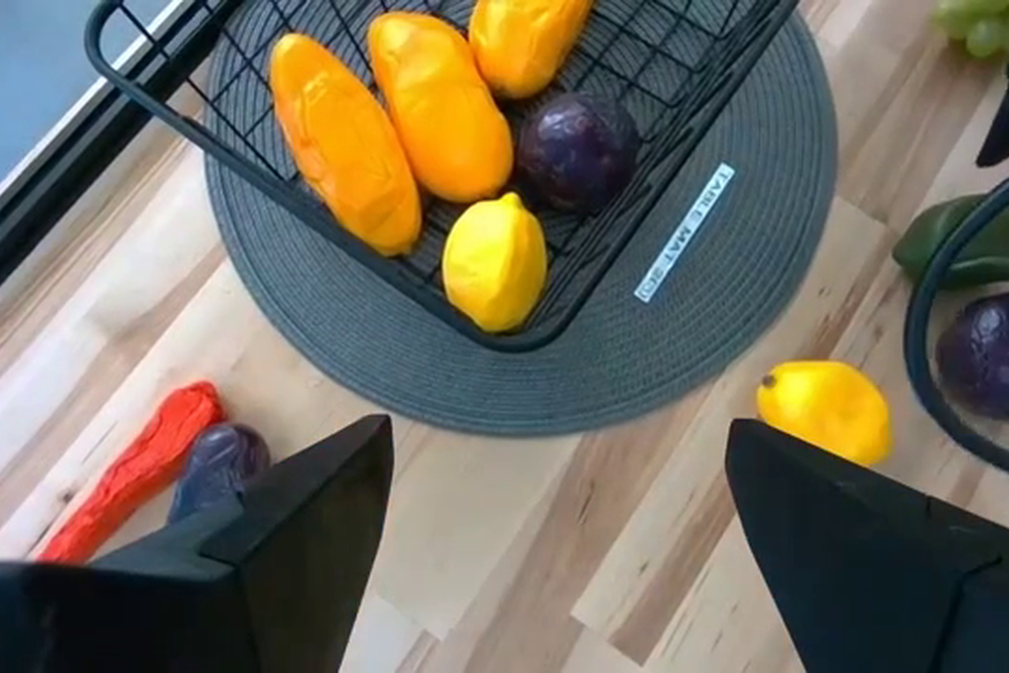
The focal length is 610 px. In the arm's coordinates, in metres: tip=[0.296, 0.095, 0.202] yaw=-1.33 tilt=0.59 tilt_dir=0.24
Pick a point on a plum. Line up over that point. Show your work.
Plum: pixel (574, 154)
Going straight down, the gripper lands at: (541, 475)
Error right in the picture: about 0.017 m
Error up in the picture: about 0.152 m
Picture right, in the arm's axes = (cos(yaw), sin(yaw)) = (cos(-1.33), sin(-1.33)) = (0.238, -0.971)
Picture up, in the arm's axes = (-sin(yaw), cos(yaw)) = (0.971, 0.238)
Move = error right * picture right + error up * picture up = 0.017 * (0.238, -0.971) + 0.152 * (0.971, 0.238) = (0.152, 0.020) m
New position = tip + move = (0.296, 0.095) + (0.152, 0.020) = (0.448, 0.115) m
Distance to move = sqrt(0.152^2 + 0.020^2) = 0.153 m
Lined up before the move (within 0.02 m)? 0.153 >= 0.02, so no
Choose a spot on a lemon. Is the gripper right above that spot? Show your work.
Lemon: pixel (494, 266)
Going straight down, the gripper lands at: (541, 475)
Error right in the picture: about -0.023 m
Error up in the picture: about 0.098 m
Picture right, in the arm's axes = (cos(yaw), sin(yaw)) = (cos(-1.33), sin(-1.33)) = (0.238, -0.971)
Picture up, in the arm's axes = (-sin(yaw), cos(yaw)) = (0.971, 0.238)
Move = error right * picture right + error up * picture up = -0.023 * (0.238, -0.971) + 0.098 * (0.971, 0.238) = (0.090, 0.046) m
New position = tip + move = (0.296, 0.095) + (0.090, 0.046) = (0.386, 0.141) m
Distance to move = sqrt(0.090^2 + 0.046^2) = 0.101 m
Lined up (within 0.02 m)? 0.101 >= 0.02, so no
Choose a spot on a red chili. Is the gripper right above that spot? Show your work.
Red chili: pixel (137, 466)
Going straight down, the gripper lands at: (541, 475)
Error right in the picture: about -0.202 m
Error up in the picture: about 0.004 m
Picture right, in the arm's axes = (cos(yaw), sin(yaw)) = (cos(-1.33), sin(-1.33)) = (0.238, -0.971)
Picture up, in the arm's axes = (-sin(yaw), cos(yaw)) = (0.971, 0.238)
Move = error right * picture right + error up * picture up = -0.202 * (0.238, -0.971) + 0.004 * (0.971, 0.238) = (-0.044, 0.197) m
New position = tip + move = (0.296, 0.095) + (-0.044, 0.197) = (0.252, 0.292) m
Distance to move = sqrt((-0.044)^2 + 0.197^2) = 0.202 m
Lined up (within 0.02 m)? 0.202 >= 0.02, so no
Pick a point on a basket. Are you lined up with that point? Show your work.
Basket: pixel (666, 75)
Going straight down, the gripper lands at: (541, 475)
Error right in the picture: about 0.079 m
Error up in the picture: about 0.236 m
Picture right, in the arm's axes = (cos(yaw), sin(yaw)) = (cos(-1.33), sin(-1.33)) = (0.238, -0.971)
Picture up, in the arm's axes = (-sin(yaw), cos(yaw)) = (0.971, 0.238)
Move = error right * picture right + error up * picture up = 0.079 * (0.238, -0.971) + 0.236 * (0.971, 0.238) = (0.248, -0.021) m
New position = tip + move = (0.296, 0.095) + (0.248, -0.021) = (0.544, 0.074) m
Distance to move = sqrt(0.248^2 + (-0.021)^2) = 0.249 m
Lined up (within 0.02 m)? 0.249 >= 0.02, so no
